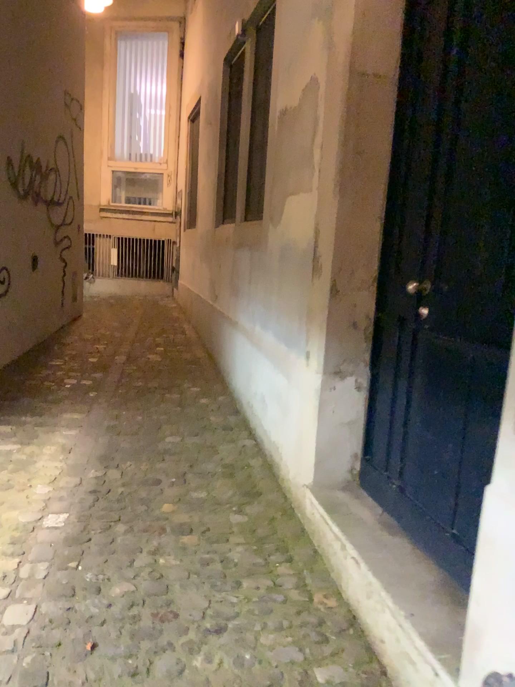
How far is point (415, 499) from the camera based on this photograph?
1.92 metres

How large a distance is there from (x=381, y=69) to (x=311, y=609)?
6.12ft

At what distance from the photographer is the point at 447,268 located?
1.79 meters

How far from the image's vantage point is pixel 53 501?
7.60 ft

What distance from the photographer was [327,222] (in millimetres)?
2172

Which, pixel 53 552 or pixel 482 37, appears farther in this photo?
pixel 53 552

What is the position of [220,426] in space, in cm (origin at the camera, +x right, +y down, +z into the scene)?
(-21, 51, 322)

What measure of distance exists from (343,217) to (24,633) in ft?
5.62

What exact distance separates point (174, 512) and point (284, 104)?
194cm

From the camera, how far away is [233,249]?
12.8 feet

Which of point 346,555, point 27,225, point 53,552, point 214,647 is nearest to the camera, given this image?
point 214,647

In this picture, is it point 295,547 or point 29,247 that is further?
point 29,247

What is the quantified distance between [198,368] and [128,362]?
515mm

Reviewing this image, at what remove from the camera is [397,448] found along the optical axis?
2090mm

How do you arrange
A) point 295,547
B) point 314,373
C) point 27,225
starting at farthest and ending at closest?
point 27,225
point 314,373
point 295,547

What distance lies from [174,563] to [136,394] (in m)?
1.72

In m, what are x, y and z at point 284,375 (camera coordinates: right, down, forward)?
(0.13, 0.18, 2.62)

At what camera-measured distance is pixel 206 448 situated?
116 inches

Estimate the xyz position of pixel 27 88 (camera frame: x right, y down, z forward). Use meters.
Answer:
(-1.65, -1.78, 4.08)

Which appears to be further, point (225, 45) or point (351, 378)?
point (225, 45)

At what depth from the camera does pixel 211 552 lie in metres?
2.06

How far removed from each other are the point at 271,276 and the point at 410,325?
105 cm

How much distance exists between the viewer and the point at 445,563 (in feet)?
5.63
